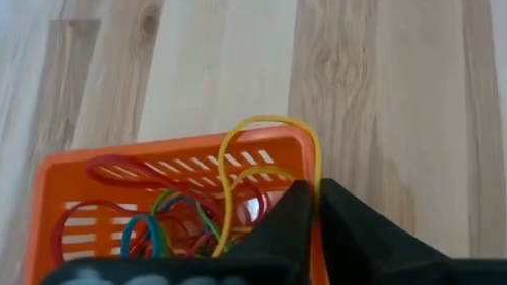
Projected onto the approach axis, the distance from the fingertips to the orange bin at pixel column 163, row 153 comes to 0.6 in.
For a straight-on approach to the orange bin at pixel column 163, row 153, shift the end effector 2.2 in left and 0.3 in up.
